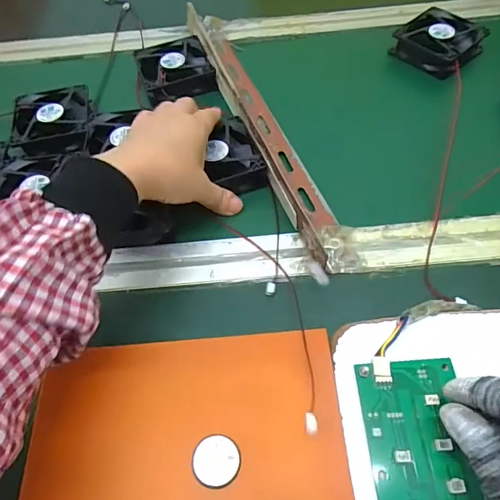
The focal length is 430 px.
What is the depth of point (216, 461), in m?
0.260
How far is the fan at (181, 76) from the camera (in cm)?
49.7
